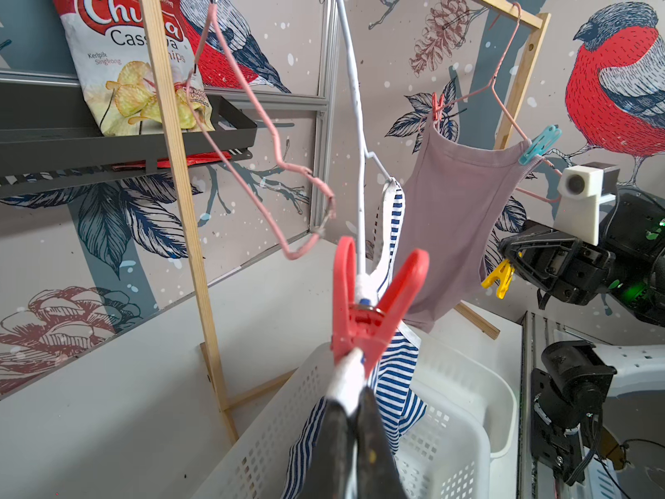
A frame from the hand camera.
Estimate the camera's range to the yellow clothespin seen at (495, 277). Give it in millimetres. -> 332mm
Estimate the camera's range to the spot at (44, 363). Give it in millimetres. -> 518mm
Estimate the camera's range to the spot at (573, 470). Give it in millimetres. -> 421mm
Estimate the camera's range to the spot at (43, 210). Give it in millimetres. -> 470mm
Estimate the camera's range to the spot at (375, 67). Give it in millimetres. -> 774mm
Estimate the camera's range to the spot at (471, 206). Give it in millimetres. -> 452mm
